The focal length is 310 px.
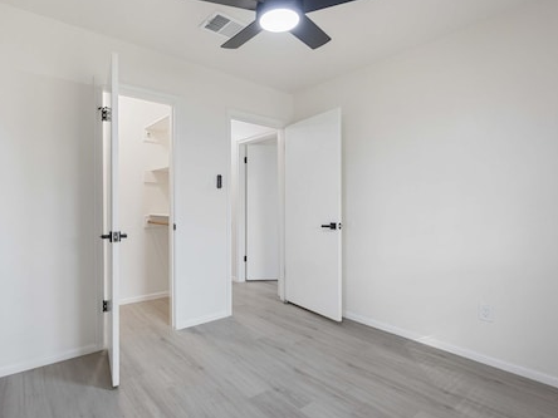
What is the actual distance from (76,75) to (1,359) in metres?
2.01

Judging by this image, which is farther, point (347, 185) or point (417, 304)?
point (347, 185)

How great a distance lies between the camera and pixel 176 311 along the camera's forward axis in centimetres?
264

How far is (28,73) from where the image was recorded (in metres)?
1.85

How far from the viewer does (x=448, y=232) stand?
2608 millimetres

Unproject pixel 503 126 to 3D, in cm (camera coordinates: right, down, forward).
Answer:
(150, -57, 237)

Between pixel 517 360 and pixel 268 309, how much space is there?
6.54ft

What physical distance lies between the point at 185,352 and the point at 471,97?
286 cm

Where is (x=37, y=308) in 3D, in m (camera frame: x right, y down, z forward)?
(-1.68, 0.69, 1.89)

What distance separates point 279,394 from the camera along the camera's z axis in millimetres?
1835

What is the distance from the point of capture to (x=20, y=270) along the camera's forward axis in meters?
1.82

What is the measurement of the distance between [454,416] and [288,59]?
2.80 metres

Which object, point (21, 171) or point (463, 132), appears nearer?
point (21, 171)

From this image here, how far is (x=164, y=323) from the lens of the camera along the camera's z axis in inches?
109

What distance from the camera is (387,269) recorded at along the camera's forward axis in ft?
9.65

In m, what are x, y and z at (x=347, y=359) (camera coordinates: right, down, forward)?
(0.47, 1.11, 2.34)

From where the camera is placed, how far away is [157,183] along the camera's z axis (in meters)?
3.60

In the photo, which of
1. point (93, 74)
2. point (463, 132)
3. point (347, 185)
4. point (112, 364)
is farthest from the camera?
point (347, 185)

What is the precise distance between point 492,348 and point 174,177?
274cm

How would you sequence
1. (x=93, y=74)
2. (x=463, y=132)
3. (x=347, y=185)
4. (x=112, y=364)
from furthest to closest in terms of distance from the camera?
(x=347, y=185)
(x=463, y=132)
(x=93, y=74)
(x=112, y=364)

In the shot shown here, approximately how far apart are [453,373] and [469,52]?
2292 mm

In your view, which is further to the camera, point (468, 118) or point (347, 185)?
point (347, 185)

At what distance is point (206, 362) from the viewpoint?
2133 millimetres
